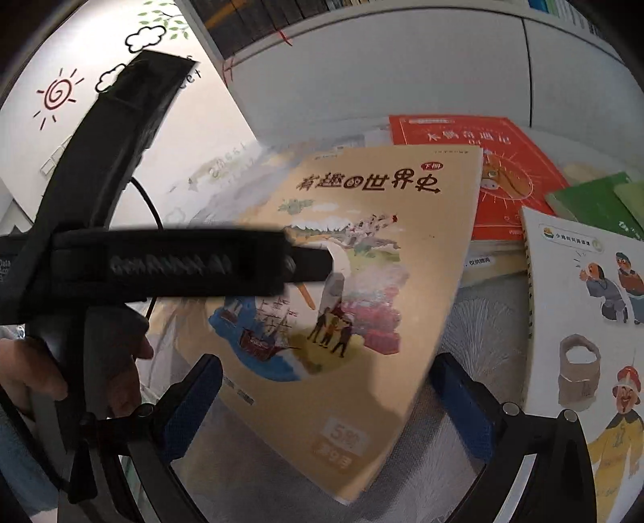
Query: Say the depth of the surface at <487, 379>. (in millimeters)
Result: 82 mm
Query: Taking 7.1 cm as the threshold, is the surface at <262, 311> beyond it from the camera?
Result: yes
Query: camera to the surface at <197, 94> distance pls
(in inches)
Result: 44.9 in
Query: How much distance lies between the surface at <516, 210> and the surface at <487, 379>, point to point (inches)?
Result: 4.0 in
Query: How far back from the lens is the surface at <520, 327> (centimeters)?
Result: 8.6 cm
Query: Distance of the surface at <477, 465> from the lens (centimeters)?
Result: 6.2 cm
